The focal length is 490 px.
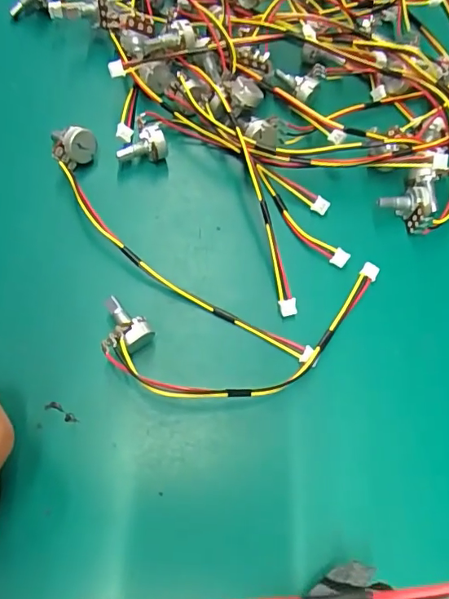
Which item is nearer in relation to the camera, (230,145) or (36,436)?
(36,436)

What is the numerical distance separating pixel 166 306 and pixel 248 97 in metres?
0.11

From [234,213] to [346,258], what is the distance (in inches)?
2.33

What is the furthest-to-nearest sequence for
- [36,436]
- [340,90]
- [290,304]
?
[340,90]
[290,304]
[36,436]

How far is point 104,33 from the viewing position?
27.4 cm

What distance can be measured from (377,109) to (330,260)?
100mm

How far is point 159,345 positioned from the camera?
0.22 metres

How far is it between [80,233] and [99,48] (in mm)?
121

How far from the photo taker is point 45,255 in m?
0.24

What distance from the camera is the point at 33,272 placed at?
24.4cm

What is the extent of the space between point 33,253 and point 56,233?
16 millimetres

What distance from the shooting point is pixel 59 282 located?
24.3 centimetres

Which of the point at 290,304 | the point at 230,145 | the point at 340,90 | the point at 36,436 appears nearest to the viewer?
the point at 36,436

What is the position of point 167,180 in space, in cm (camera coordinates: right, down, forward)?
(-2.9, -6.1, 25.4)

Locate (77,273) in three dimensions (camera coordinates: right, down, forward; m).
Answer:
(-0.072, -0.013, 0.241)

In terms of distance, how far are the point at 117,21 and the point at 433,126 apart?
0.17 meters

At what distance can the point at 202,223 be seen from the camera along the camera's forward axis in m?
0.24

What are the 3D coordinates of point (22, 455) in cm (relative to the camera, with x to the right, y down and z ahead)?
(-8.0, 6.2, 19.5)

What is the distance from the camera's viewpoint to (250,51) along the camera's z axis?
0.25 m

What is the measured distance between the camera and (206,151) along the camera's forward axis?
0.26m

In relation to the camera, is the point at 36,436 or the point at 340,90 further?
the point at 340,90

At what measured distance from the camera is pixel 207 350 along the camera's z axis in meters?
0.22

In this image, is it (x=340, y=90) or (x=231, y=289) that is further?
(x=340, y=90)
